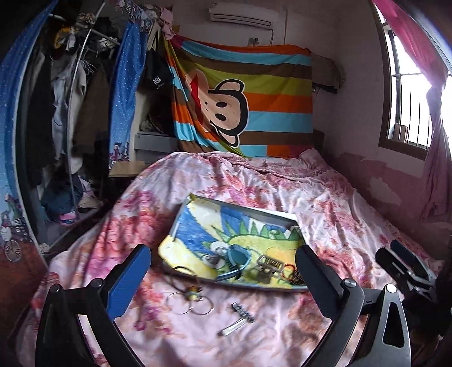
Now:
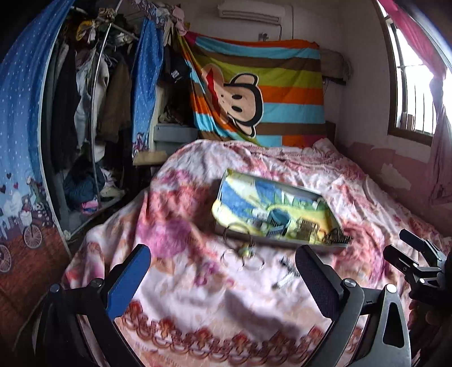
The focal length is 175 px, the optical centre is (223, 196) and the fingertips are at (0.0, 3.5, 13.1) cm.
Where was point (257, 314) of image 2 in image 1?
[190, 366]
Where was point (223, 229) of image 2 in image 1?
[171, 269]
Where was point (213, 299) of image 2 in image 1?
[150, 344]
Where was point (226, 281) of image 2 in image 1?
[163, 329]
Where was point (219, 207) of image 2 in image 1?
[171, 244]
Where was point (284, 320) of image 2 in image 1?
out of view
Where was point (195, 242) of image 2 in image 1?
[141, 283]
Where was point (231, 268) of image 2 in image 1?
[176, 312]
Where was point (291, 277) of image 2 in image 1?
[241, 324]
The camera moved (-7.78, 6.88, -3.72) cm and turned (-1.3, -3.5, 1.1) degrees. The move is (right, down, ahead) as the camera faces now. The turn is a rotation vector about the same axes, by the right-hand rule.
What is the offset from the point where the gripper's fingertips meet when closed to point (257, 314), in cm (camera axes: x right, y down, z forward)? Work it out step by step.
In image 1: (190, 366)
Lens distortion: too large to triangulate
Estimated depth ≈ 19.3 cm
Right of the camera ≈ 4.6 cm
Down from the camera ≈ 16.0 cm
Offset = (right, down, depth) - fingertips = (4.6, 16.0, 19.3) - (0.0, 3.5, 13.1) = (4.6, 12.5, 6.2) cm
Between the fingers? no
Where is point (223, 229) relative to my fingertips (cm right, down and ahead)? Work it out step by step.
In image 1: (171, 269)
Lens distortion: too large to triangulate
Estimated depth ≈ 34.8 cm
Right of the camera = (x - centre x) × depth / focal length = (223 - 223) × 34.8 / 175 = 0.0 cm
Down from the camera = (y - centre y) × depth / focal length = (229 - 196) × 34.8 / 175 = 6.6 cm
Offset = (right, down, depth) - fingertips = (0.0, 6.6, 34.8) - (0.0, 3.5, 13.1) = (0.0, 3.1, 21.7) cm
Between the fingers? no
